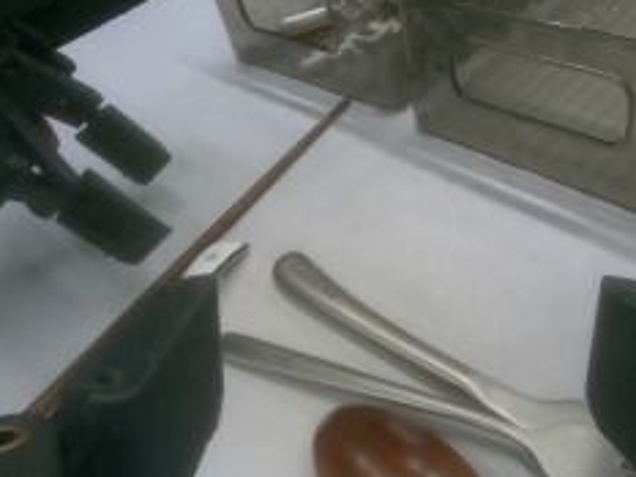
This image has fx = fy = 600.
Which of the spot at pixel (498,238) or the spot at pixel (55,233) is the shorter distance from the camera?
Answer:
spot at pixel (498,238)
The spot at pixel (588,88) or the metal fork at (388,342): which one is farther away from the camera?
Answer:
spot at pixel (588,88)
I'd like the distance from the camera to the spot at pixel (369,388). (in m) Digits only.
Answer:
0.214
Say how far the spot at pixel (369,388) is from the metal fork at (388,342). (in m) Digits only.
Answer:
0.022
